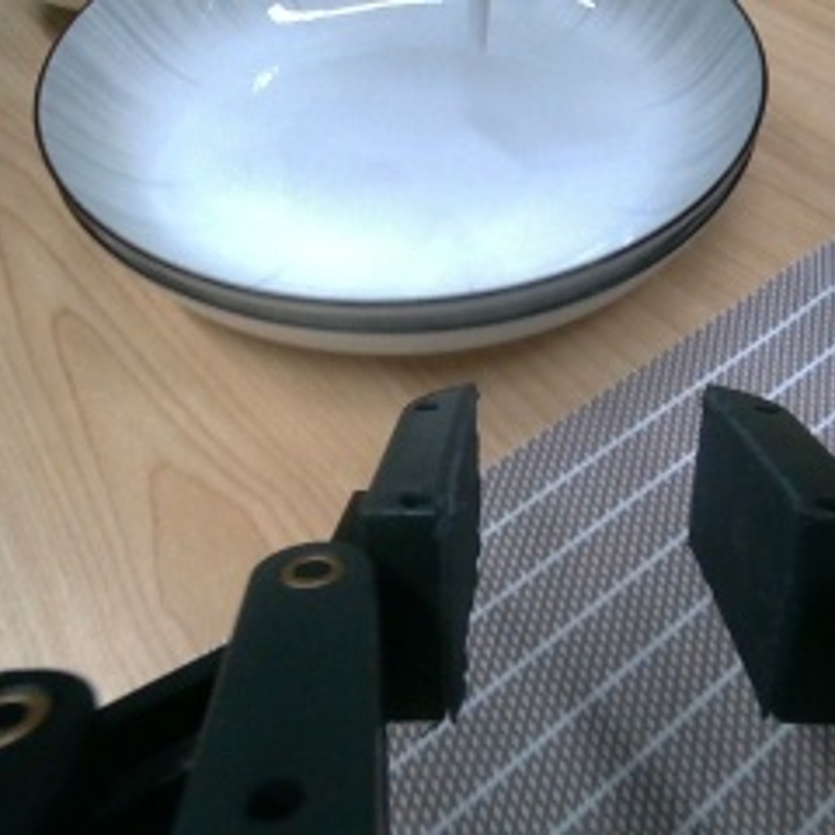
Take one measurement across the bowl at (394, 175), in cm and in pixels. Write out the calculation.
True span ~ 14.7 cm
Edge pixels: (53, 175), (739, 175)
Span in pixels = 739 - 53 = 686 px
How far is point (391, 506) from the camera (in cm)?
7.4
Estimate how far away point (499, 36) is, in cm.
23.9
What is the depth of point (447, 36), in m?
0.241
